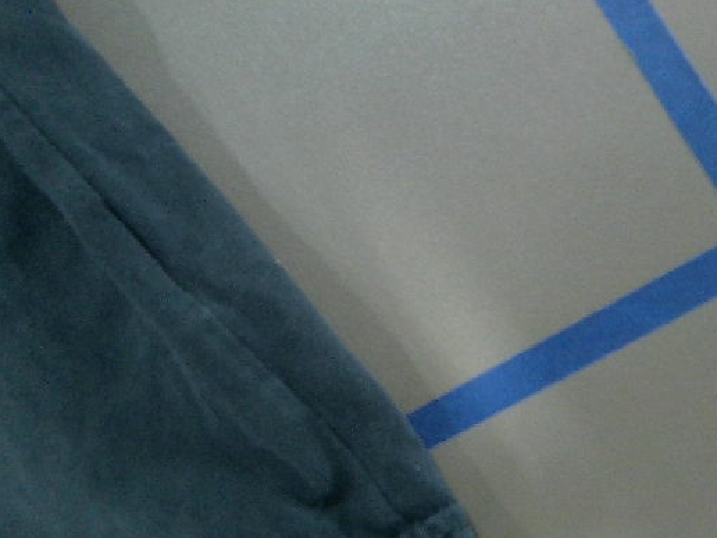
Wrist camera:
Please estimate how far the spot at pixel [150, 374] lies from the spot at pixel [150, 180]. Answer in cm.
I get 5.1 cm.

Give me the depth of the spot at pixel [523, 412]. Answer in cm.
I'd say 15.1 cm.

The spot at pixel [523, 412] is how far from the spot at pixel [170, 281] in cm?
9.3 cm

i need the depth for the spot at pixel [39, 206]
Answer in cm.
Looks like 18.0 cm.

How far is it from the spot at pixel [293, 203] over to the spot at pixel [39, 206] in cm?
About 7.1 cm apart.

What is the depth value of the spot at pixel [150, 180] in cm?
Somewhere near 16.9 cm.

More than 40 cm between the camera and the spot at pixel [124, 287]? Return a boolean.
False

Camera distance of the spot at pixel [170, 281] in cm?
Somewhere near 16.6 cm.

